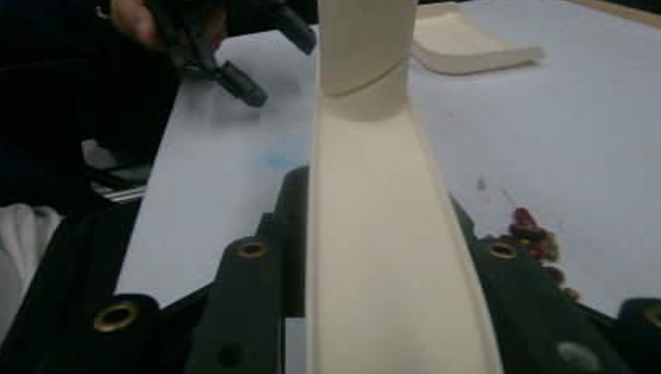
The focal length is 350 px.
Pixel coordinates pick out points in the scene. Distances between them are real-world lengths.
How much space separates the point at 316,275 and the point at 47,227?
295mm

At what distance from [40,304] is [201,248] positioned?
11.7 cm

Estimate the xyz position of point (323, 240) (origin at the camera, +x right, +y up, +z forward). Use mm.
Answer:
(-2, -12, 76)

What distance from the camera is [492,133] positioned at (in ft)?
0.778

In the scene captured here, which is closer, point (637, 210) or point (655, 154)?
point (637, 210)

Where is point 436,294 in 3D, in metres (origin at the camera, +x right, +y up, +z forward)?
(0.020, -0.020, 0.065)

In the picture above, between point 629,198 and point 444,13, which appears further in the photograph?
point 444,13

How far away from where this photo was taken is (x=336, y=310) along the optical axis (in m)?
0.065

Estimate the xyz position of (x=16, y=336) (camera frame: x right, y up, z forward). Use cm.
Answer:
(-17.1, -8.1, 18.8)

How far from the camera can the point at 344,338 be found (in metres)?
0.061

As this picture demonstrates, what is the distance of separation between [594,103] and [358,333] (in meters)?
0.288

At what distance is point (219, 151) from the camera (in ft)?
0.828

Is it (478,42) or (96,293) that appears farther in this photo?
(478,42)

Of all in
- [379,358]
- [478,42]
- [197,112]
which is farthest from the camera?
[478,42]

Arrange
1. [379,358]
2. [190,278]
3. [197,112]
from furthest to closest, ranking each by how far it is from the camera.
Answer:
[197,112] → [190,278] → [379,358]

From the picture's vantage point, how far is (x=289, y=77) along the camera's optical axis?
0.341m

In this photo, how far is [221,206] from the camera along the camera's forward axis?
204mm

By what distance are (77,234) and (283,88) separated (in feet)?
0.681

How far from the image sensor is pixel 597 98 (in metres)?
0.262

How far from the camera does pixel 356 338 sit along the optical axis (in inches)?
2.40

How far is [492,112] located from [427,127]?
0.053 metres

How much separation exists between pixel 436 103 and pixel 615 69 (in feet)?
0.535

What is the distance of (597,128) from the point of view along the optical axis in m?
0.231
